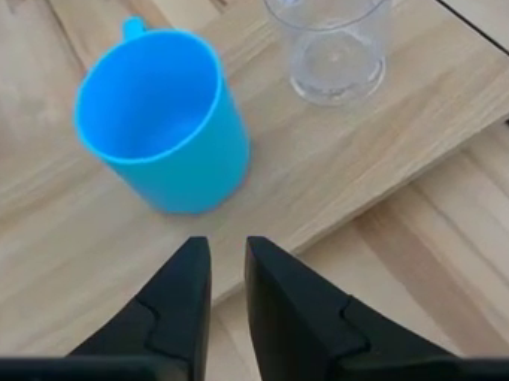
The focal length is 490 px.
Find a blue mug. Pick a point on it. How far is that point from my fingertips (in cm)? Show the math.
Where the fingertips would meet: pixel (237, 256), depth ≈ 10.9 cm
Blue mug: pixel (158, 124), depth ≈ 34.2 cm
Ahead = object depth - fingertip depth = 34.2 - 10.9 = 23.3 cm
Right of the fingertips ≈ -3.3 cm
Down from the fingertips ≈ -5.3 cm
Straight-line distance = sqrt(ahead^2 + right^2 + down^2) = sqrt(23.3^2 + (-3.3)^2 + (-5.3)^2) = 24.1 cm
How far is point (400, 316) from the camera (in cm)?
30.2
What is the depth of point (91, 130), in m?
0.277
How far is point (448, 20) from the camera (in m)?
0.333
